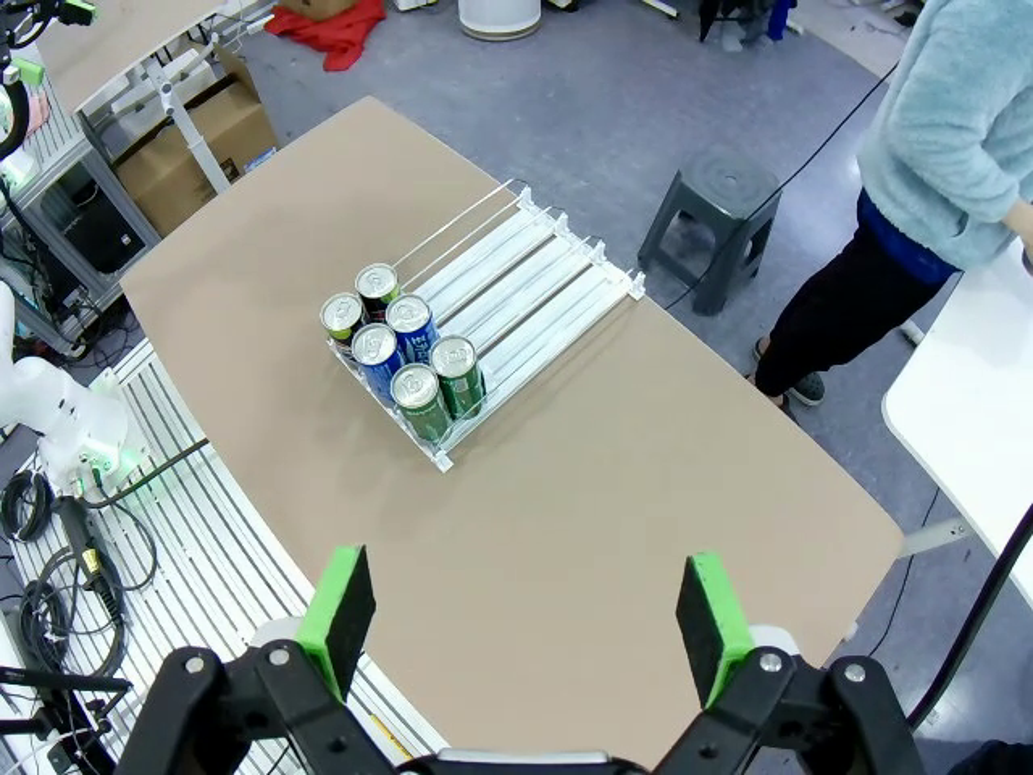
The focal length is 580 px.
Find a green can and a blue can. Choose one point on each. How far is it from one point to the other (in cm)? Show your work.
Green can: at (454, 356), depth ≈ 61.9 cm
Blue can: at (375, 346), depth ≈ 62.4 cm
Gap across the image ≈ 8.9 cm
Depth gap = 62.4 - 61.9 = 0.5 cm
Straight-line distance = √(gap across the image² + depth gap²) = √(8.9² + 0.5²) = 8.9 cm
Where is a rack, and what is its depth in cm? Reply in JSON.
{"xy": [528, 286], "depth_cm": 80.8}
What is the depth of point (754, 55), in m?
2.397
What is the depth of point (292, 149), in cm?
95.2
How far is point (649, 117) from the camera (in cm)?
218.3
